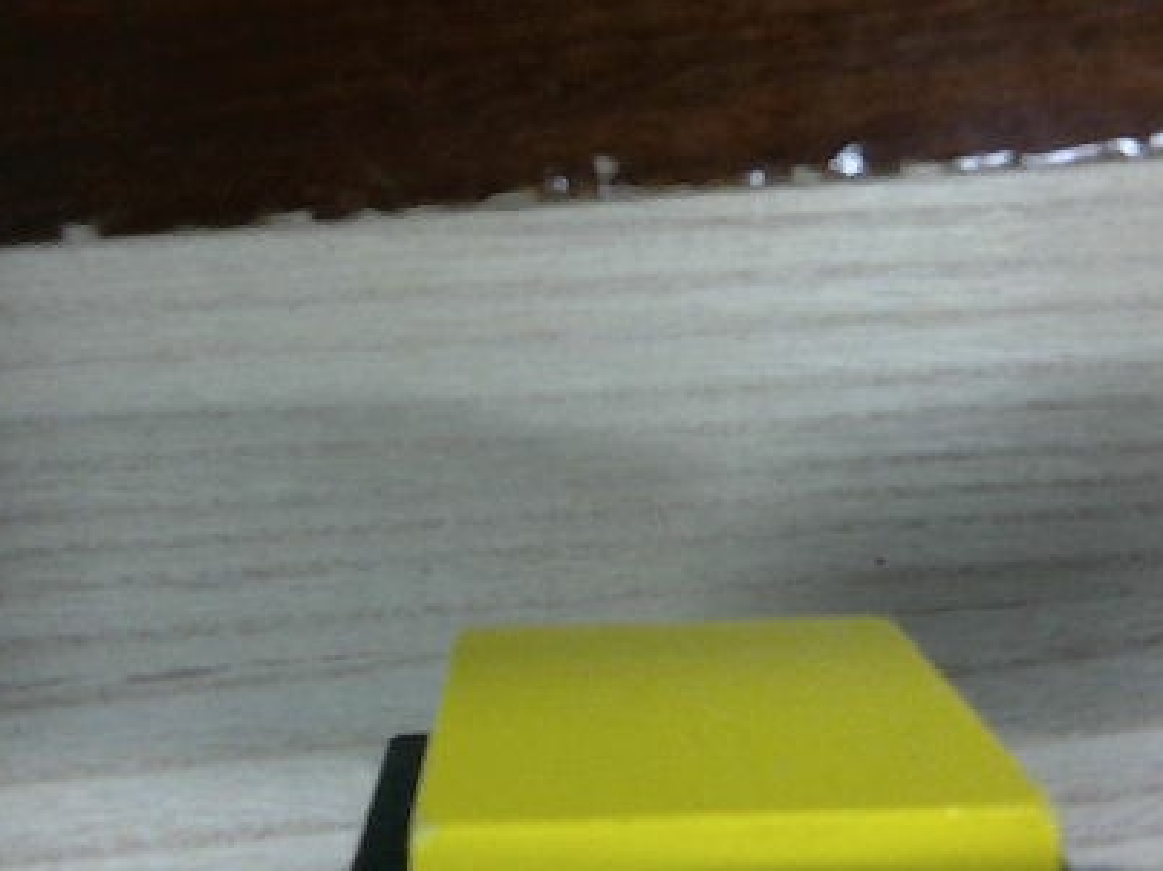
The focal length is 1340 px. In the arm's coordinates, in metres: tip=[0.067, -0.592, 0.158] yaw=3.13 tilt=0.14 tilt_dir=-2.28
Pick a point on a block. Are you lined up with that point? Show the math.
Block: at (725, 808)
Spot straight below the gripper: (629, 693)
Offset right in the picture ~ -0.005 m, after correcting for the viewing angle (in raw pixels, the point is right of the landing spot)
Offset up in the picture ~ 0.019 m, after correcting for the viewing angle (in raw pixels, the point is below the landing spot)
Picture right, in the arm's axes = (cos(yaw), sin(yaw)) = (cos(3.13), sin(3.13)) = (-1.000, 0.012)
Picture up, in the arm's axes = (-sin(yaw), cos(yaw)) = (-0.012, -1.000)
Move = offset right * picture right + offset up * picture up = -0.005 * (-1.000, 0.012) + 0.019 * (-0.012, -1.000) = (0.005, -0.019) m
Target = tip + move = (0.067, -0.592) + (0.005, -0.019) = (0.072, -0.611) m
Length of the move = sqrt(0.005**2 + (-0.019)**2) = 0.01965 m
Lined up (within 0.02 m)? 0.01965 < 0.02, so yes
